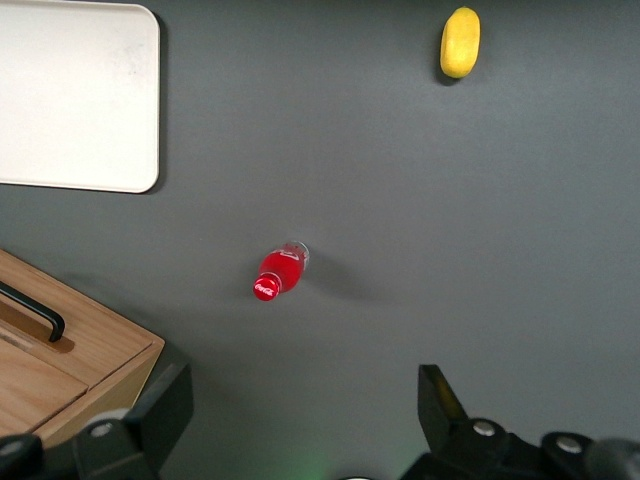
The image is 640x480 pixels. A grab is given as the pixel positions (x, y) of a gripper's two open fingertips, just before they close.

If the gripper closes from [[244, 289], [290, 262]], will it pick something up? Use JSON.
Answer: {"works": true}

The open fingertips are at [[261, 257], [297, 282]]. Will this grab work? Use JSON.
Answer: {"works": false, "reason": "slips"}

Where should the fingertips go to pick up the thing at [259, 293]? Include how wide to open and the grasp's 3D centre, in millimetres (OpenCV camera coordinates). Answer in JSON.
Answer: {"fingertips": [[252, 269], [288, 294]], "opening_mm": 50, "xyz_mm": [-62, 48, 443]}

